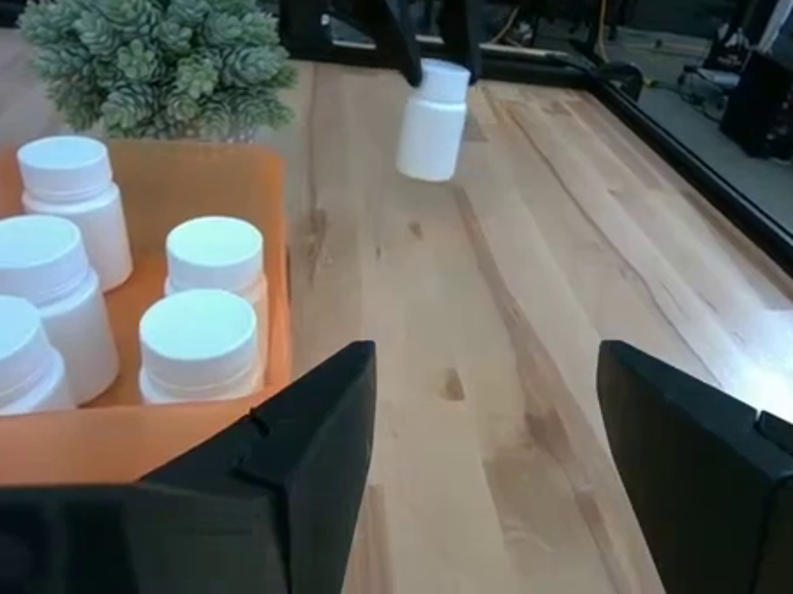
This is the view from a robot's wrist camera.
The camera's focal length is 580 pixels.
Prompt: Does reaching the plant @ (x=161, y=57) mean moving the hand left or right? Use a full sentence.
Response: To bring the tool in line with the plant @ (x=161, y=57), nudge it left.

Prompt: am i left of the bottle @ (x=71, y=191)
Reply YES or NO.
Response: NO

Prompt: how much up/down does the arm need to go, in the gripper's frame, to face the plant @ (x=161, y=57) straight on
Use a full sentence.
Response: In the wrist camera image, the vertical offset of the plant @ (x=161, y=57) from the gripper's pointing line is 6 cm up.

